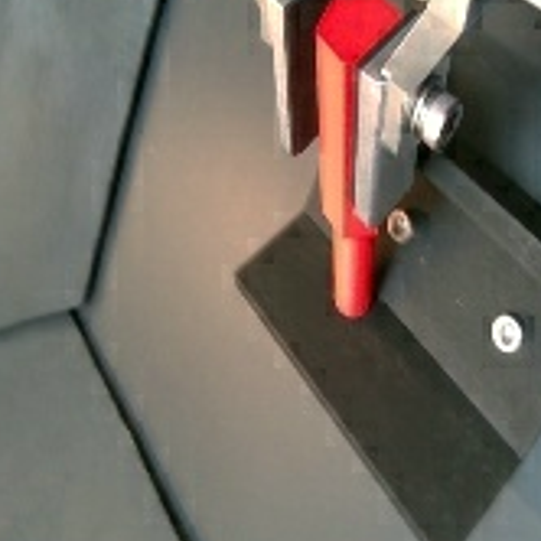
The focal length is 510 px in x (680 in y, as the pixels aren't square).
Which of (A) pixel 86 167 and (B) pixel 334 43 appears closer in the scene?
(B) pixel 334 43

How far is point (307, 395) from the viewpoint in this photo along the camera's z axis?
0.809ft

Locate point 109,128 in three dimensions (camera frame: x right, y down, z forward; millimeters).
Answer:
(-103, -69, 336)

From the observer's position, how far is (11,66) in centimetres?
32.7

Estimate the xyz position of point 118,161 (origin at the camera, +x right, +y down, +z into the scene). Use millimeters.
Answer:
(-102, -56, 354)

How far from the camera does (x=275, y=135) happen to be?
25.5 cm

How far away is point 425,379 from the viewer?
189mm

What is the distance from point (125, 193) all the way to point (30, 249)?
0.079 metres

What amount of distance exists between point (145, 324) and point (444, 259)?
0.706 feet

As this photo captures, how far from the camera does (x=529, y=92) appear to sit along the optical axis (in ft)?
0.559

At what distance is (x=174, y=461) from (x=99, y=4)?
213 millimetres

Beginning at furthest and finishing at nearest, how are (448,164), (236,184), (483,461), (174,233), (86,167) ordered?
(86,167)
(174,233)
(236,184)
(483,461)
(448,164)

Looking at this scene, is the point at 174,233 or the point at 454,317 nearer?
the point at 454,317

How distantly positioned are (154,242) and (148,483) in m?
0.115

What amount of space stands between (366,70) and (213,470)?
23.0cm

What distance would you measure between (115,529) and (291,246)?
0.191m

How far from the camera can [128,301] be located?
35.3cm

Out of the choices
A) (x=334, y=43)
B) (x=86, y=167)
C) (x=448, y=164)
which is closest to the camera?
(x=334, y=43)

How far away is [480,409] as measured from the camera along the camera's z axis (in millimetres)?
180

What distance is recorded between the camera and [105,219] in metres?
0.369

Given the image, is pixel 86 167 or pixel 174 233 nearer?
pixel 174 233

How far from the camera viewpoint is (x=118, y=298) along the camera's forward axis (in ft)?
1.188

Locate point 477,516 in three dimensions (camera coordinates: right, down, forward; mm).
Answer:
(69, 62, 164)
